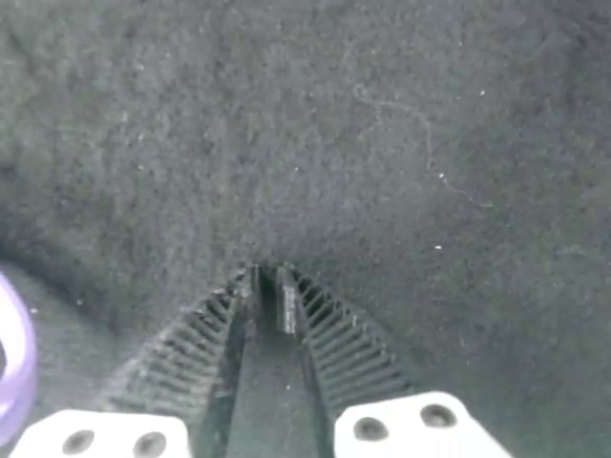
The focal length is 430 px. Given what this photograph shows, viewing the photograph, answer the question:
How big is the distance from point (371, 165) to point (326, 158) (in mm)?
14

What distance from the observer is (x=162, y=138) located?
13.0 centimetres

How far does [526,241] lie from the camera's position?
5.29 inches

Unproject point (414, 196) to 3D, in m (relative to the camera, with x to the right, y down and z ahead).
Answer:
(0.031, -0.010, 0.133)

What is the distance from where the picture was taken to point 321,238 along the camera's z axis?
134mm

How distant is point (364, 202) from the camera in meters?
0.13

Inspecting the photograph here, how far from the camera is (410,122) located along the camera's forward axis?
0.429 ft

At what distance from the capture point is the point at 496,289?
0.14 metres

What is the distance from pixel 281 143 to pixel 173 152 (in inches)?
1.29

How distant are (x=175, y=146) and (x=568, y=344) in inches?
5.42

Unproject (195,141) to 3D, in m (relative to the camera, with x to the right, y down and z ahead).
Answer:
(-0.036, -0.027, 0.131)

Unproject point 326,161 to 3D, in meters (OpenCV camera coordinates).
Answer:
(0.004, -0.021, 0.132)

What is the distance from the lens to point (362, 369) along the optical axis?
93mm

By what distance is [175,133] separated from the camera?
0.13m

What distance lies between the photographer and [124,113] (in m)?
0.13
